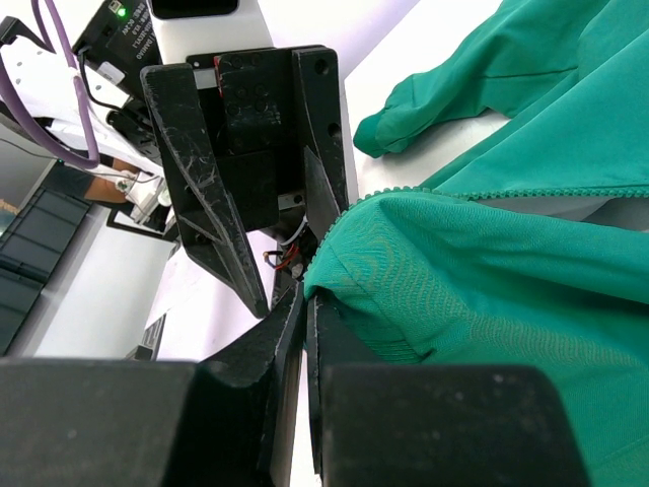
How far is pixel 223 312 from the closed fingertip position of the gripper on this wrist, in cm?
49.0

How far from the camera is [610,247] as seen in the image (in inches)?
5.12

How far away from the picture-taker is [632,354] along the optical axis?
0.462 feet

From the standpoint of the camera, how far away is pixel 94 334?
93.92 inches

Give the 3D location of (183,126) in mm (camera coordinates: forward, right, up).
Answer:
(184, -66, 57)

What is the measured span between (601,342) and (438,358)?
61 millimetres

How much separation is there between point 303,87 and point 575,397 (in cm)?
18.0

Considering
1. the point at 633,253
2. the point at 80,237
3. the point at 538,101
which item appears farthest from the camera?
the point at 80,237

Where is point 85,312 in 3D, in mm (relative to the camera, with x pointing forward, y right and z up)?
(2409, -1463, -389)

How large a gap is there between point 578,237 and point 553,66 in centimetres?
22.5

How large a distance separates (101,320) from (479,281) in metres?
2.75

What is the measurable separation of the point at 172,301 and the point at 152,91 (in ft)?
2.42

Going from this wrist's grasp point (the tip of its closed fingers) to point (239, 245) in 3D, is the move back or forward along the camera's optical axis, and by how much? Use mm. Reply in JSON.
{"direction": "forward", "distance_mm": 34}

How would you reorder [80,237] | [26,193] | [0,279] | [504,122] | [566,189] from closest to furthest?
[566,189], [504,122], [26,193], [0,279], [80,237]

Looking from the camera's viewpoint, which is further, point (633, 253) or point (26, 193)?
point (26, 193)

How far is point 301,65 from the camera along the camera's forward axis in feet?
0.65

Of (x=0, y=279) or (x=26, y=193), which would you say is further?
(x=0, y=279)

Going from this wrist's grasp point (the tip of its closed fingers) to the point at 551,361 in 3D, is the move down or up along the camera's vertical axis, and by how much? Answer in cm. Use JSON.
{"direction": "down", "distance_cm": 2.2}

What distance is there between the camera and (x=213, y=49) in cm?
19.9

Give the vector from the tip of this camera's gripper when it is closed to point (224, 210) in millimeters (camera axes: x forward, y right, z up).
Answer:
(36, -40, 35)

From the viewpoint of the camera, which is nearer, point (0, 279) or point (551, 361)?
point (551, 361)

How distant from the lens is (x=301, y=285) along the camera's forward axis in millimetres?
141

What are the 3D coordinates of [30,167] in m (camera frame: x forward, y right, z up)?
(0.983, -0.736, 0.204)

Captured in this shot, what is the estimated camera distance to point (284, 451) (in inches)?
2.75

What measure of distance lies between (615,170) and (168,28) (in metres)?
0.21

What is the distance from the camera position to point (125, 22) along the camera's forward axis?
23.0 centimetres

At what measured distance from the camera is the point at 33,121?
0.42 meters
